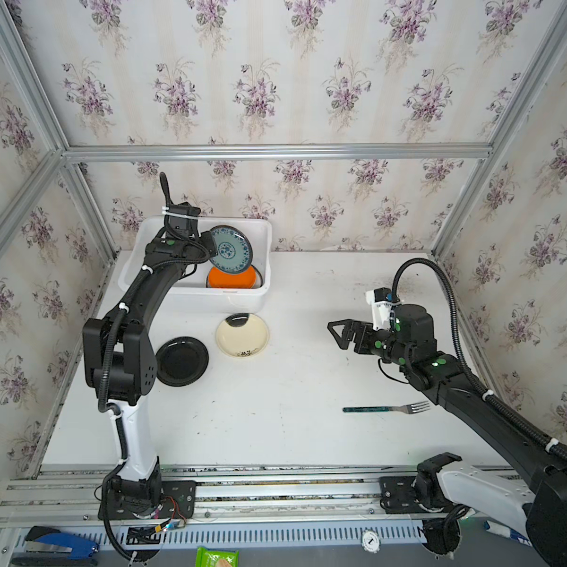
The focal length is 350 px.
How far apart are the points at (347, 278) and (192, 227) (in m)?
0.620
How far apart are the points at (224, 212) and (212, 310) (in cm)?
34.8
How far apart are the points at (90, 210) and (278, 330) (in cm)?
69.7
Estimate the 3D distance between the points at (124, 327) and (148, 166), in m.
0.707
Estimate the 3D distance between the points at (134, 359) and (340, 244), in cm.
93.6
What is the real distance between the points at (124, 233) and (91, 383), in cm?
79.3
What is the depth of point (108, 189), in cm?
111.7
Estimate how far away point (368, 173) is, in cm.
108.9
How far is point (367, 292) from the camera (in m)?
0.766
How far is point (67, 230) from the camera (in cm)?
102.2
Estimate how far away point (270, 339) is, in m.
1.000
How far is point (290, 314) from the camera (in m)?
1.057
